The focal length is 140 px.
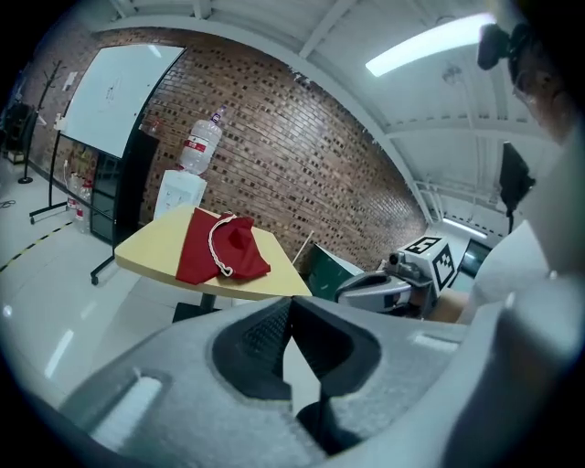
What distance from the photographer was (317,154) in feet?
5.059

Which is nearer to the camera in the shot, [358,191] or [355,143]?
[355,143]

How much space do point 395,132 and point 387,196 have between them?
3.677 feet

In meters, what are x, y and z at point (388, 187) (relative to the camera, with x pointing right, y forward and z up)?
(1.758, 2.176, 0.812)

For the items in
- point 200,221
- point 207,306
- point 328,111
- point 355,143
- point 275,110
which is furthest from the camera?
point 355,143

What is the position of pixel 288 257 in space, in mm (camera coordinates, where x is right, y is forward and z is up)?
(-64, 1932, -358)

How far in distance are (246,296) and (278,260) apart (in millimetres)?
289

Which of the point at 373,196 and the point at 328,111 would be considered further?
the point at 373,196

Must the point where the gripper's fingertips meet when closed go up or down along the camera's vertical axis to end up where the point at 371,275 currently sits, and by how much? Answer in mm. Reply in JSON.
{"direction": "down", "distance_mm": 23}

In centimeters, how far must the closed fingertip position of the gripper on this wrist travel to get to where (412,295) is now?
18.4

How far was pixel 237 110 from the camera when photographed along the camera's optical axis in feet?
3.541

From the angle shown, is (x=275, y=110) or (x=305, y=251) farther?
(x=305, y=251)

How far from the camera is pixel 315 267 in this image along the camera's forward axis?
1.798 metres

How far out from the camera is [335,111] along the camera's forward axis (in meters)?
1.396

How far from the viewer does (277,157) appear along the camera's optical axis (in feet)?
4.616

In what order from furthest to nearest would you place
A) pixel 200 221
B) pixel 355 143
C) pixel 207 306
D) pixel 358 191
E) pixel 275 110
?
pixel 358 191
pixel 355 143
pixel 275 110
pixel 207 306
pixel 200 221

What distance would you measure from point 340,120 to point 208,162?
65.16 inches

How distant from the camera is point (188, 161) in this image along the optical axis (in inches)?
34.76

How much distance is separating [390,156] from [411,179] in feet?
3.257

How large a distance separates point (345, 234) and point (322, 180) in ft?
3.164

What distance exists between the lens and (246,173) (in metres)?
1.360

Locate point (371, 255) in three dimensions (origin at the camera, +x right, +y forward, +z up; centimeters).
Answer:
(165.4, 266.2, -49.4)

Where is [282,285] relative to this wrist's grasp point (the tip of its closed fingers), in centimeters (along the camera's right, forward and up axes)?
(-4.3, 34.9, -13.2)

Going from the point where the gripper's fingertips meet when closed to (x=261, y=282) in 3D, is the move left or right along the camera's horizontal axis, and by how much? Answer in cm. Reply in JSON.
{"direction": "left", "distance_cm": 10.7}

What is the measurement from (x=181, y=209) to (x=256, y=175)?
974 millimetres

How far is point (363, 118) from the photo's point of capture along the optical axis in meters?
1.546

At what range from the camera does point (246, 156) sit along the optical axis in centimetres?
129.7
